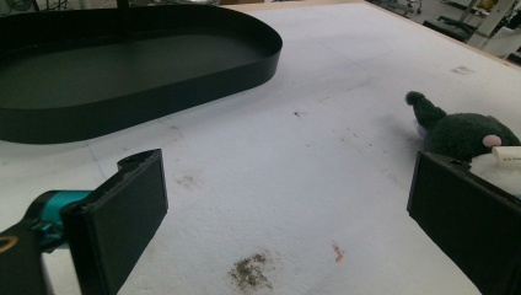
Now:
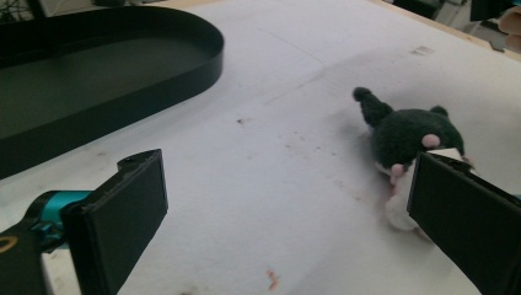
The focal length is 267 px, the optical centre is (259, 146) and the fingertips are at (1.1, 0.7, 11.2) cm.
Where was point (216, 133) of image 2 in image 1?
[276, 121]
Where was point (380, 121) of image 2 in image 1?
[435, 122]
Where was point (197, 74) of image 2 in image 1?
[254, 68]
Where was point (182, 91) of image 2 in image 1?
[241, 82]
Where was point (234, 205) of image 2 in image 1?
[297, 185]
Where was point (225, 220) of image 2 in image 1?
[290, 197]
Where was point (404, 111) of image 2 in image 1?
[461, 114]
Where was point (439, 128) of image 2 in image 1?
[499, 131]
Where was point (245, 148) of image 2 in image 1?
[302, 137]
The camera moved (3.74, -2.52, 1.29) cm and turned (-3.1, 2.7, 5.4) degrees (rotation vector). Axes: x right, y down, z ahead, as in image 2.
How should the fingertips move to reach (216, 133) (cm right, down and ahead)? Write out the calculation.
Same point in image 1: (276, 121)
Lens distortion: small
With the camera's turn undone = (276, 121) rotated by (3.1, -2.7, -5.4) degrees = (260, 106)
Disparity in x = 260 − 216 = 44 px
Pixels from centre = 260 − 259 = 1 px
Depth = (focal length × move right − pixels from centre × move ahead) ÷ disparity = (267 × 3.74 − 1 × 1.29) ÷ 44 = (998.58 − 1.29) ÷ 44 = 997.29 ÷ 44 = 22.7 cm
Right of the camera = (x − centre x) × depth ÷ focal length = (216 − 259) × 22.7 ÷ 267 = -3.7 cm
Down from the camera = (y − centre y) × depth ÷ focal length = (133 − 146) × 22.7 ÷ 267 = -1.1 cm
Offset = (right, down, depth) − fingertips = (-3.7, -1.1, 22.7) − (1.1, 0.7, 11.2) = (-4.8, -1.8, 11.5) cm
Is that point where the fingertips would close? no
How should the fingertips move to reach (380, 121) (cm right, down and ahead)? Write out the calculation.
Same point in image 1: (435, 122)
Lens distortion: small
With the camera's turn undone = (435, 122) rotated by (3.1, -2.7, -5.4) degrees = (415, 93)
Disparity in x = 415 − 380 = 35 px
Pixels from centre = 415 − 259 = 156 px
Depth = (focal length × move right − pixels from centre × move ahead) ÷ disparity = (267 × 3.74 − 156 × 1.29) ÷ 35 = (998.58 − 201.24) ÷ 35 = 797.34 ÷ 35 = 22.8 cm
Right of the camera = (x − centre x) × depth ÷ focal length = (380 − 259) × 22.8 ÷ 267 = 10.3 cm
Down from the camera = (y − centre y) × depth ÷ focal length = (121 − 146) × 22.8 ÷ 267 = -2.1 cm
Offset = (right, down, depth) − fingertips = (10.3, -2.1, 22.8) − (1.1, 0.7, 11.2) = (9.2, -2.8, 11.6) cm
Is that point where the fingertips would close? no
